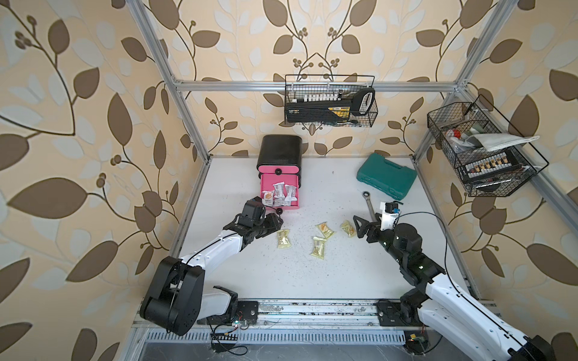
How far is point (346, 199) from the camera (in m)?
1.05
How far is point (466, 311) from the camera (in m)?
0.48
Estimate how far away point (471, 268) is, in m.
0.88
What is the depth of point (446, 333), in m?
0.56
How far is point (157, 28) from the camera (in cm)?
79.3
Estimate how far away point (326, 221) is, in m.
0.97
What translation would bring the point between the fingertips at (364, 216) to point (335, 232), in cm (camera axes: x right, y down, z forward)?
-8.5, 9.3, 12.8
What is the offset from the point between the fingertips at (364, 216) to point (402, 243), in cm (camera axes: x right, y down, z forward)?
4.4, 4.1, -20.3
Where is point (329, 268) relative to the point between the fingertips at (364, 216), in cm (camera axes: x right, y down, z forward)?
-12.0, 21.1, 5.2
